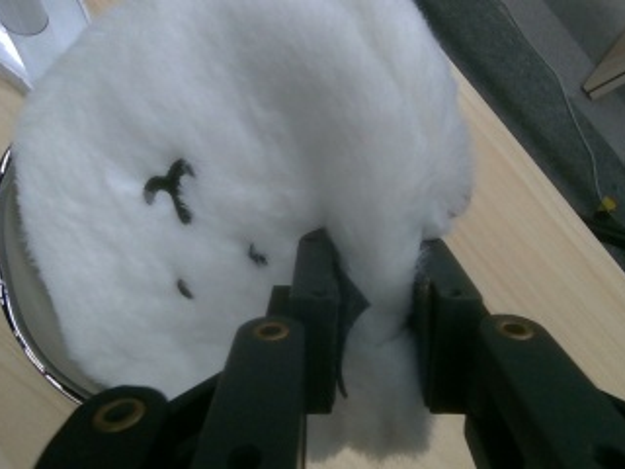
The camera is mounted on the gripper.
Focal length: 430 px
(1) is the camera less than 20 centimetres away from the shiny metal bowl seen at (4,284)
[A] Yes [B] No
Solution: A
